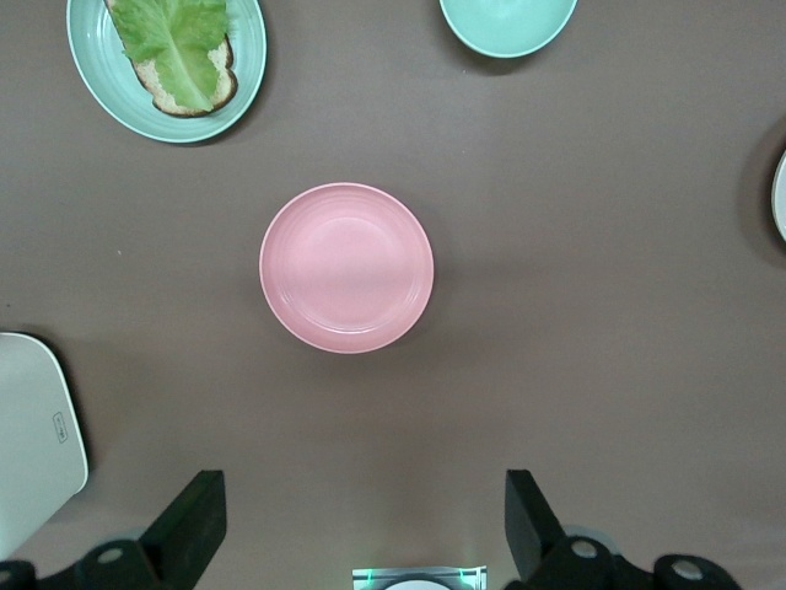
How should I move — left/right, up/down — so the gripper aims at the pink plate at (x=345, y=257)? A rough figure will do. Translate 5 cm to the left and 8 cm up.
